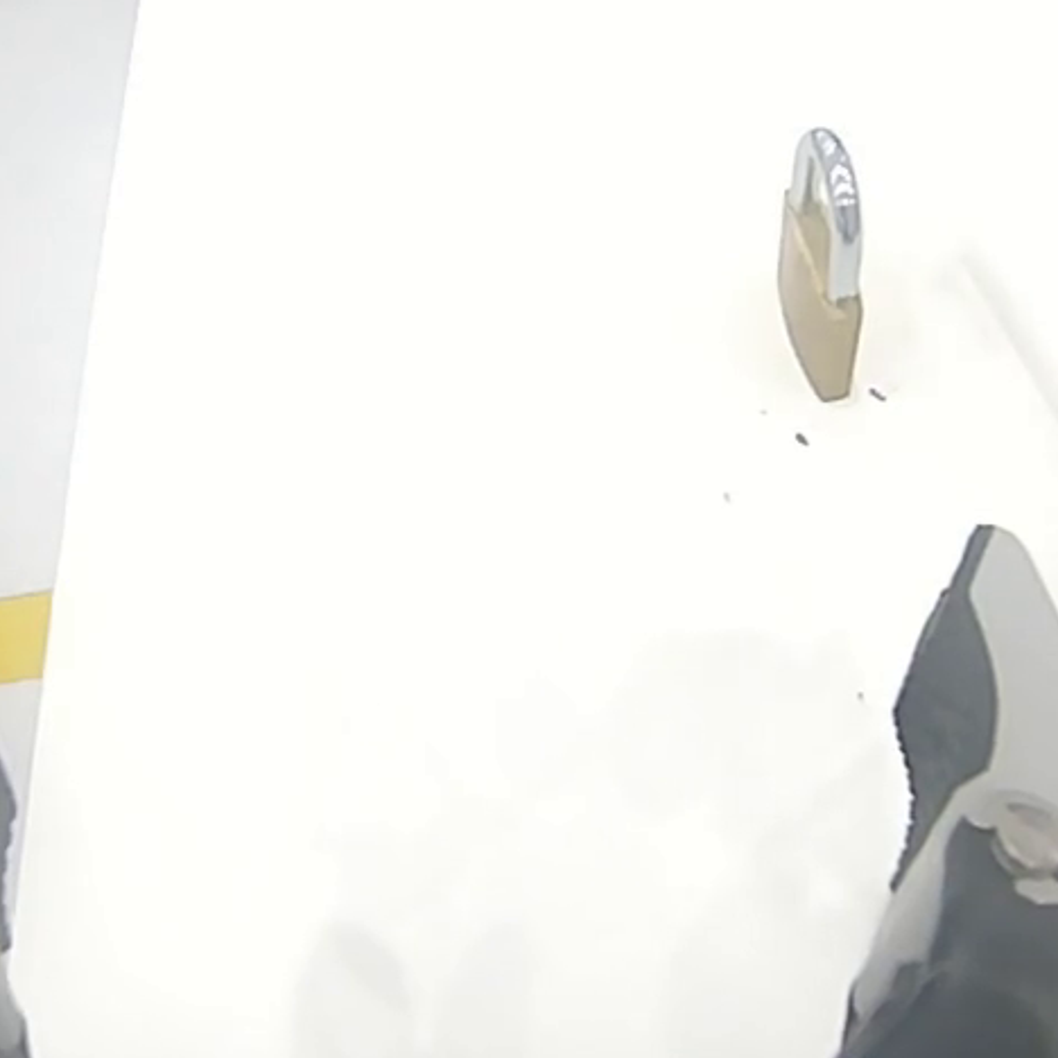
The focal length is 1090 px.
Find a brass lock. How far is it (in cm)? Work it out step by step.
Location: (821, 236)
Opposite edges: (820, 129), (820, 399)
Size in the image = 399 - 129 = 270 px
Actual size ~ 6.8 cm
Distance = focal length * actual size / size in the image = 1090 * 6.8 / 270 = 27.5 cm
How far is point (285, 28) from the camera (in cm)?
42.0
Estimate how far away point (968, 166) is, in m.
0.310
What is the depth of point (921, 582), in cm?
24.9
